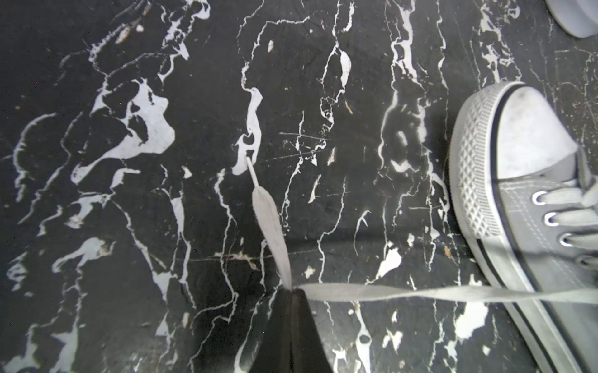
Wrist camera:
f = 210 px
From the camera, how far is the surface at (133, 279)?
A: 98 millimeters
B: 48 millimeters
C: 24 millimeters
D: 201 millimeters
A: 98 millimeters
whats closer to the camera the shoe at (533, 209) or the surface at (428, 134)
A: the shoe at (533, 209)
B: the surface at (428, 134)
A: the shoe at (533, 209)
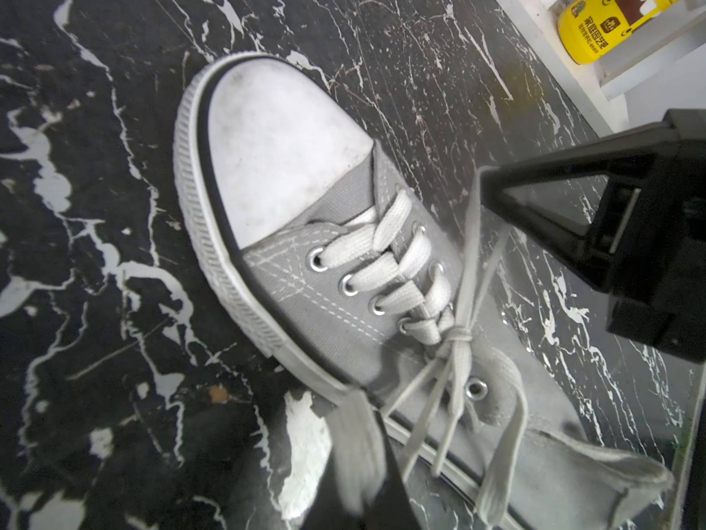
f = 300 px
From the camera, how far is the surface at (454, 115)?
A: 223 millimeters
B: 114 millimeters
A: 223 millimeters
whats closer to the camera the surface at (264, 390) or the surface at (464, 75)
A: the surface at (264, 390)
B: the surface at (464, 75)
A: the surface at (264, 390)
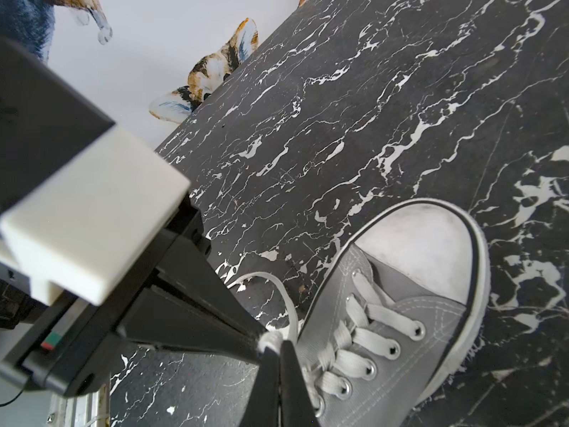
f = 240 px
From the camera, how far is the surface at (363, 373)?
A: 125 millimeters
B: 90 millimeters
A: 125 millimeters
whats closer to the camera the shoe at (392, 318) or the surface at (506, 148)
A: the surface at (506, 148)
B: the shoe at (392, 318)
B: the shoe at (392, 318)
